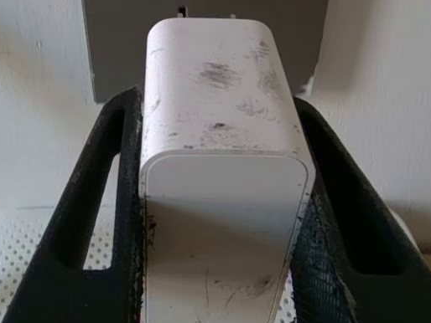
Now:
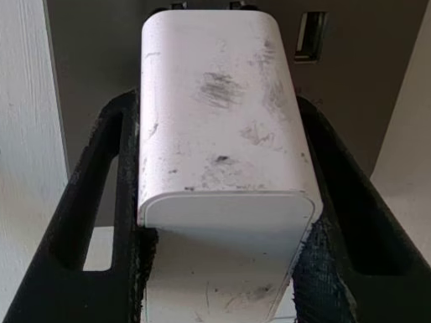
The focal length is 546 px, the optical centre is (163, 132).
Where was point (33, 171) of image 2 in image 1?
[64, 60]
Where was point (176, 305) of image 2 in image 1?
moved
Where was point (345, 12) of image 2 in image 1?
out of view
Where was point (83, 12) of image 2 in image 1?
out of view
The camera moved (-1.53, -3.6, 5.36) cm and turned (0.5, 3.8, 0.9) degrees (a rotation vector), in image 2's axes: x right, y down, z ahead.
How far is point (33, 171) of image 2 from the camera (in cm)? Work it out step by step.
Same point in image 1: (64, 60)
Lens distortion: small
With the camera's turn undone = (64, 60) rotated by (-0.5, -3.8, -0.9) degrees = (25, 66)
Parallax in y = 66 - 171 = -105 px
Pixels from centre = 66 - 132 = -66 px
Depth = (focal length * move down - pixels from centre * move ahead) / parallax = (546 * (-3.6) - (-66) * 5.36) / (-105) = (-1965.6 - (-353.76)) / (-105) = -1611.84 / (-105) = 15.4 cm
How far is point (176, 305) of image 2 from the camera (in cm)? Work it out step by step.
Same point in image 1: it moved, so can't triangulate
Estimated depth ~ 11.1 cm
